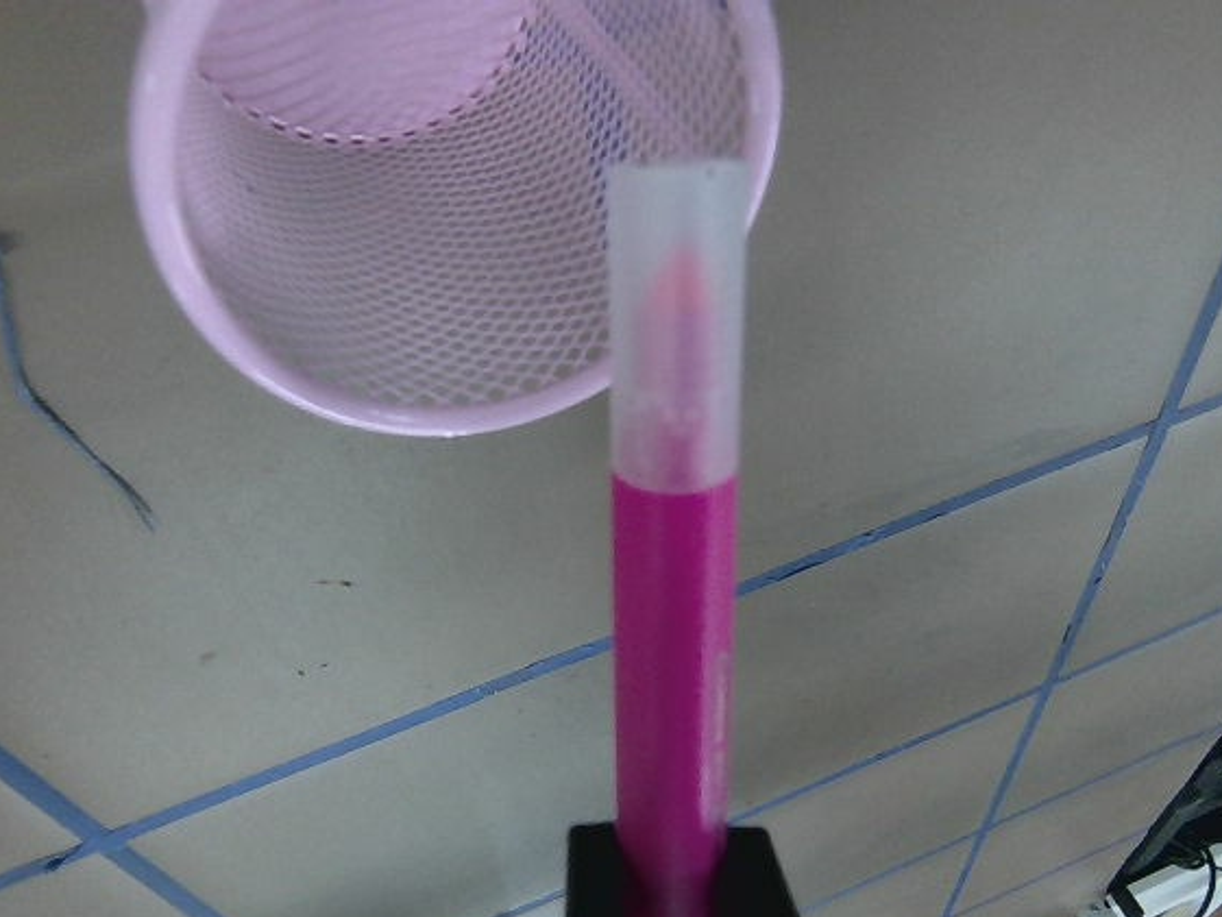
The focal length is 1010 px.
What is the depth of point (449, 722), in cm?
41.9
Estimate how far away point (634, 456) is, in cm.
11.9
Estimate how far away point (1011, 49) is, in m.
0.276
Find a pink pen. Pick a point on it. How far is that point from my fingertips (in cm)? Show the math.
Where the fingertips would meet: at (667, 887), depth ~ 16.0 cm
Pink pen: at (671, 216), depth ~ 10.9 cm
Forward = object depth - fingertip depth = 10.9 - 16.0 = -5.1 cm
Right of the fingertips ~ -0.3 cm
Down from the fingertips ~ -9.1 cm
Total distance = sqrt(forward**2 + right**2 + down**2) = sqrt((-5.1)**2 + (-0.3)**2 + (-9.1)**2) = 10.4 cm
